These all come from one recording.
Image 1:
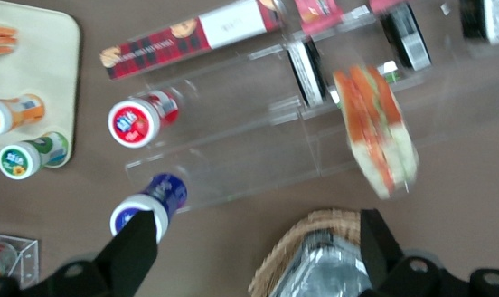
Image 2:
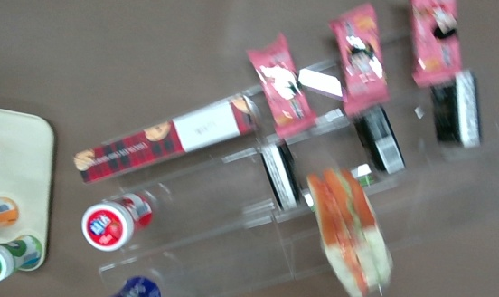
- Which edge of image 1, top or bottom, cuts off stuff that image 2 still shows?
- top
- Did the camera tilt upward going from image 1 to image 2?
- yes
